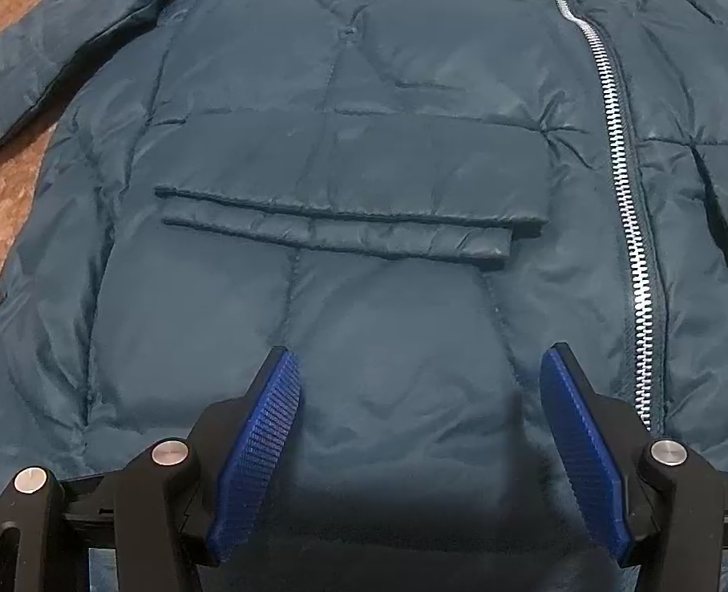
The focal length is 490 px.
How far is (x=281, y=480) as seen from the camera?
138 millimetres

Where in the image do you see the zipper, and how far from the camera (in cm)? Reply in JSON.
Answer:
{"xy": [622, 158], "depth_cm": 16.5}

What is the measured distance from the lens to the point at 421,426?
5.54 inches

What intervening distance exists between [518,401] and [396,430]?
37 mm

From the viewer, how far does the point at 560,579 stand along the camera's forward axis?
0.119 meters

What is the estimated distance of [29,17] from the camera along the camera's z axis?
27.5 cm

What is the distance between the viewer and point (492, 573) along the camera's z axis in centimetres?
12.2

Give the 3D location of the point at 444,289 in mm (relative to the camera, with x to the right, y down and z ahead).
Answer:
(25, -2, 155)

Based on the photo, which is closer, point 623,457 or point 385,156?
point 623,457

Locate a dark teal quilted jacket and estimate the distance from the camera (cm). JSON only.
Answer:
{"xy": [421, 95], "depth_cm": 18.1}

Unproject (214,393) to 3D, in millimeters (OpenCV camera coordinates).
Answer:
(-46, 30, 144)

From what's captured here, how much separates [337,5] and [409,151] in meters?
0.106

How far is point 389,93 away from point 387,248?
0.069m

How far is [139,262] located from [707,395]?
0.203m

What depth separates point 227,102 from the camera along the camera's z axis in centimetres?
19.3

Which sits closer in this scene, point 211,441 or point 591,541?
point 211,441

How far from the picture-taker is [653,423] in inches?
5.48

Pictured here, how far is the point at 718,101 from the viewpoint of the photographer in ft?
0.549

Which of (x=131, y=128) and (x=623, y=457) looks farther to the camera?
(x=131, y=128)
